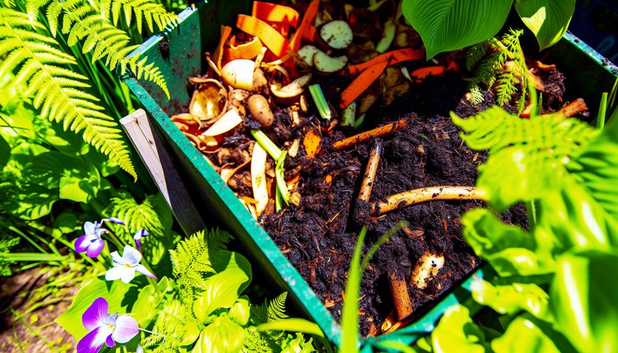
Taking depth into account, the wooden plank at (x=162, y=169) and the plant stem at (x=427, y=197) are 41.1cm apart.
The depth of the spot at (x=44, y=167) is 77.1cm.
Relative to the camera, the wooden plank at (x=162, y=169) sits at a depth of 69.3cm.
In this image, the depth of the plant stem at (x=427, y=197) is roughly 63.9cm.
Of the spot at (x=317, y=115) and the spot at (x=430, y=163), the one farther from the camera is the spot at (x=317, y=115).
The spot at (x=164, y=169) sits 69.5cm from the camera.
